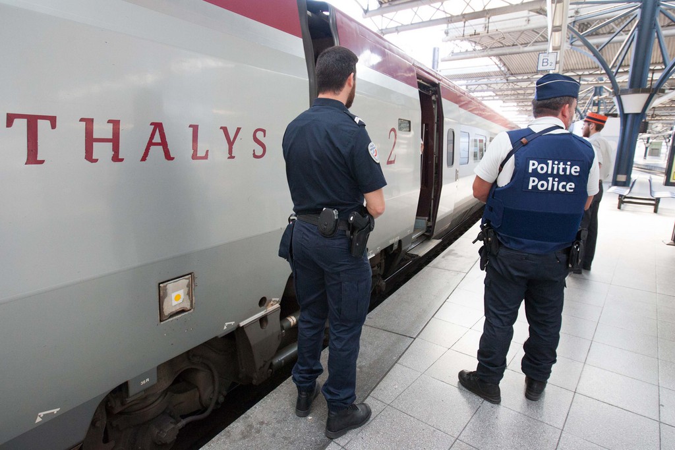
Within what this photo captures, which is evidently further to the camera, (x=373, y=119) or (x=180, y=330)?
(x=373, y=119)

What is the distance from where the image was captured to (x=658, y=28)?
11172 mm

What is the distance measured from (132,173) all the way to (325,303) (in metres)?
1.17

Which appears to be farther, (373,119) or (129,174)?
(373,119)

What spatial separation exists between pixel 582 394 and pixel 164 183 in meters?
2.80

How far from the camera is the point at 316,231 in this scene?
6.43ft

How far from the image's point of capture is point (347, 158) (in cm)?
185

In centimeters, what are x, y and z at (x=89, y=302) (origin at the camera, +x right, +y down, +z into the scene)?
(-93, 29, 148)

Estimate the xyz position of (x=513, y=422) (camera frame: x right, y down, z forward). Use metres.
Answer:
(1.02, 1.15, 2.30)

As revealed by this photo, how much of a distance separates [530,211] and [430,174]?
3.23m

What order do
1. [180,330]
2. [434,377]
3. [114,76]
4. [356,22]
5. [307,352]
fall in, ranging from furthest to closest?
[356,22] > [434,377] > [307,352] > [180,330] > [114,76]

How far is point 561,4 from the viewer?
18.6 ft

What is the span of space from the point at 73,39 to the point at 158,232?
2.47 ft

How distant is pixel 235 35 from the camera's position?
1.94m

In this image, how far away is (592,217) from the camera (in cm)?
464

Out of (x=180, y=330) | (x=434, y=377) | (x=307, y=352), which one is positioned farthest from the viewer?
(x=434, y=377)

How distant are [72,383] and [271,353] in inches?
46.2

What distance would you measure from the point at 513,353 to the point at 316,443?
5.79 feet

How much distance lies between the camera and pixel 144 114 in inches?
61.3

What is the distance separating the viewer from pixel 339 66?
1.91m

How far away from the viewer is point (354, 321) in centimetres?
207

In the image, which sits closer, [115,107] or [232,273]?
[115,107]

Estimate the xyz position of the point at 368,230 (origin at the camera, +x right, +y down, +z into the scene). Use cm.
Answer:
(16, 3, 197)
